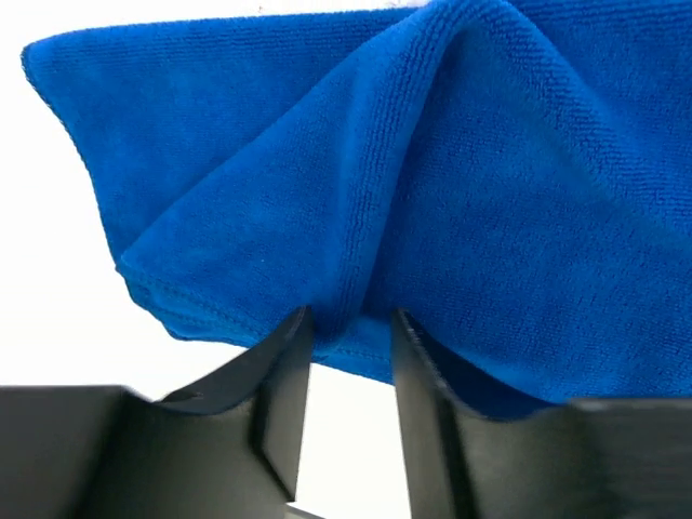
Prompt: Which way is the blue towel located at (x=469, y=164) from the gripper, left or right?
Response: right

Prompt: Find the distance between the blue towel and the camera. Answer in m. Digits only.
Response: 0.127

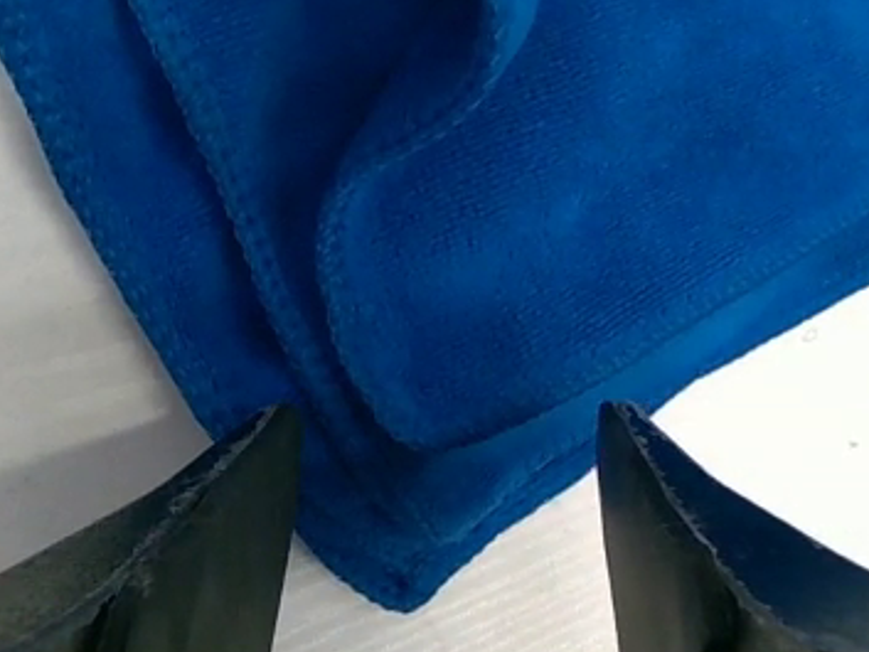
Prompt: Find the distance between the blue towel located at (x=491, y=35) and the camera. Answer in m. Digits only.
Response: 0.131

